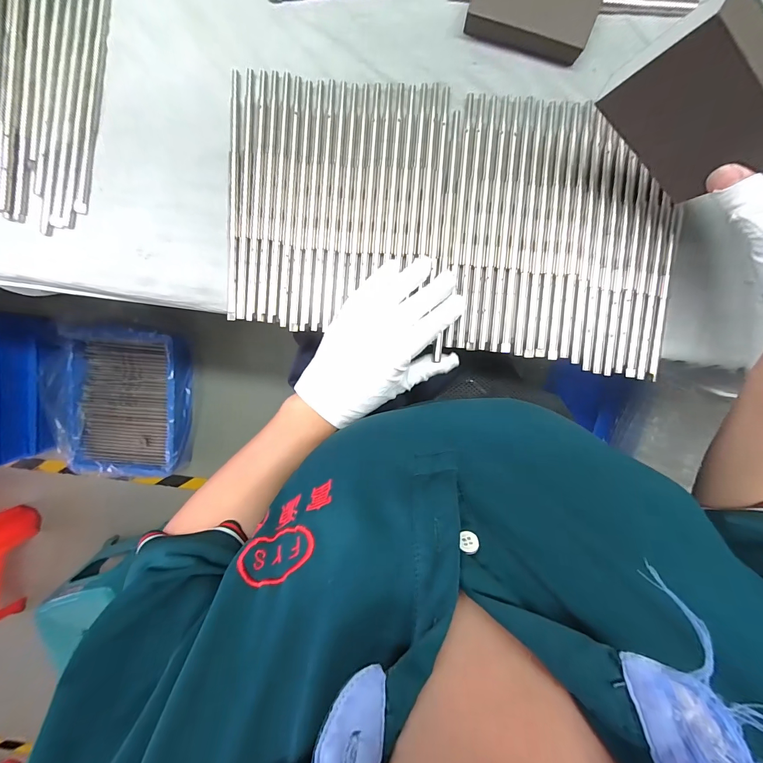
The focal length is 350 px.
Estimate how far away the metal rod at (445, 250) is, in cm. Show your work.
Edges: (450, 118), (442, 352)
True size ≈ 20.5 cm
Size in pixels = √((450 - 442)² + (352 - 118)²) = 234 px
Distance from the camera = focal length · true size / size in pixels = 350 · 20.5 / 234 = 30.7 cm
